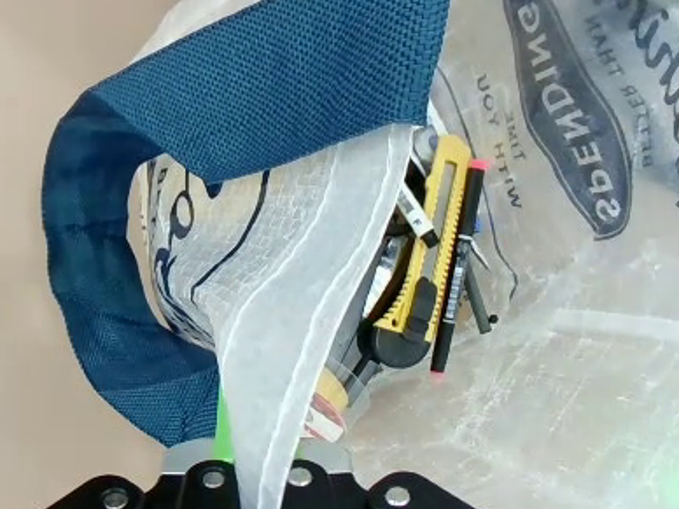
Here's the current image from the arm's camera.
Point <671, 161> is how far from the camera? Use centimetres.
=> Approximately 24.6 centimetres.
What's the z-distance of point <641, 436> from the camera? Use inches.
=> Approximately 8.5 inches.
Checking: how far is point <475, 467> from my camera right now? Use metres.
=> Approximately 0.279 metres.
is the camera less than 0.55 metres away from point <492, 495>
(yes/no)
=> Yes.
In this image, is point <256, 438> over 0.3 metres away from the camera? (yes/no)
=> No.
